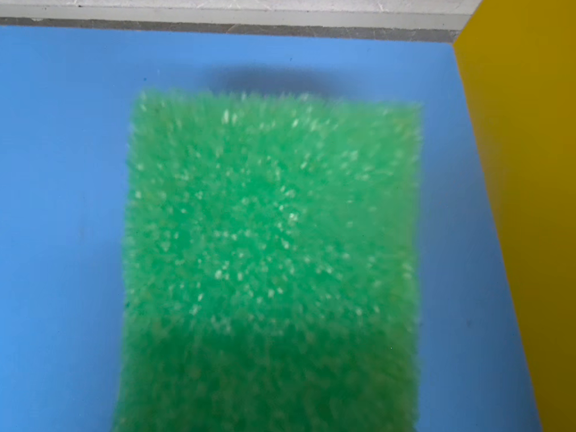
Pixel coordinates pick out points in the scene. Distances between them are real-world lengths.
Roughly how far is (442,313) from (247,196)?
7.7cm

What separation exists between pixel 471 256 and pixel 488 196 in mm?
23

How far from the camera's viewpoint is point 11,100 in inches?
5.00

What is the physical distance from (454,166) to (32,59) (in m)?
0.156

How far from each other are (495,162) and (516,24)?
4.1 centimetres

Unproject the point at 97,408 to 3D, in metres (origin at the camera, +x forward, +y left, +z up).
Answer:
(0.098, 0.052, -0.049)

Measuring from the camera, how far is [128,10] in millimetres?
351

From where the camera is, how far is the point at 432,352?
11.9cm

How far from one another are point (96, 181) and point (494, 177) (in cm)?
13.5

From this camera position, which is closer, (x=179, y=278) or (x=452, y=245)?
(x=179, y=278)

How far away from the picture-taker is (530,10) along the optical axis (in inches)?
5.00

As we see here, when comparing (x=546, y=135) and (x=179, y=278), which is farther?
(x=546, y=135)

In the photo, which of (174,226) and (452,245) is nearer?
(174,226)

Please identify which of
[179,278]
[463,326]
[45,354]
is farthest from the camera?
[463,326]

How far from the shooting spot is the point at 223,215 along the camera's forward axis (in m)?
0.084

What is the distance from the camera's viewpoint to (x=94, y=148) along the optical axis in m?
0.125

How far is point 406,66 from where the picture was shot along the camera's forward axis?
15.9 centimetres

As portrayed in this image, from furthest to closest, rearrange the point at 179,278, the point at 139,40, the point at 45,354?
the point at 139,40
the point at 45,354
the point at 179,278

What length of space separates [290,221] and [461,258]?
75 mm

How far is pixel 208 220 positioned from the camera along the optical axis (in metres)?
0.083

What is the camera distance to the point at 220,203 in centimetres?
8.4

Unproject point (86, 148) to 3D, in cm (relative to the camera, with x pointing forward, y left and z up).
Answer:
(12.5, 6.8, 2.1)

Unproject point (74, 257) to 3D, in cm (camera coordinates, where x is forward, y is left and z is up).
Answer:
(11.2, 6.5, -1.2)
